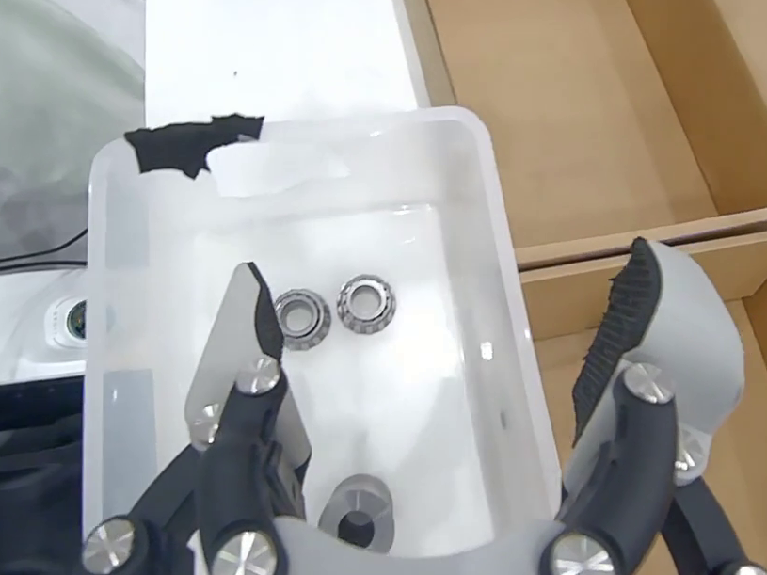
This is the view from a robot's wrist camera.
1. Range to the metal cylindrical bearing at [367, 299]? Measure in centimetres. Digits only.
29.7
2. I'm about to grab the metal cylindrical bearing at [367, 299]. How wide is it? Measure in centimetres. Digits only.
3.7
